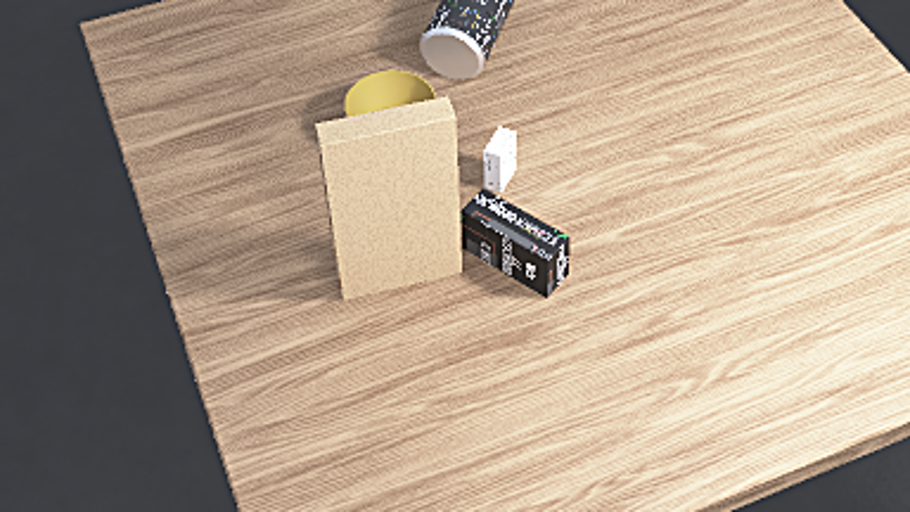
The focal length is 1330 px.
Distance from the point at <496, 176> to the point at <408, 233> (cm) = 13.4
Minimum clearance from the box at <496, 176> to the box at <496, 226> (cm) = 4.1
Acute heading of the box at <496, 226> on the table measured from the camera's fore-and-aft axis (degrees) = 50
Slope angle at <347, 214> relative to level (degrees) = 90
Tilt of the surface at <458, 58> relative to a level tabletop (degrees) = 90
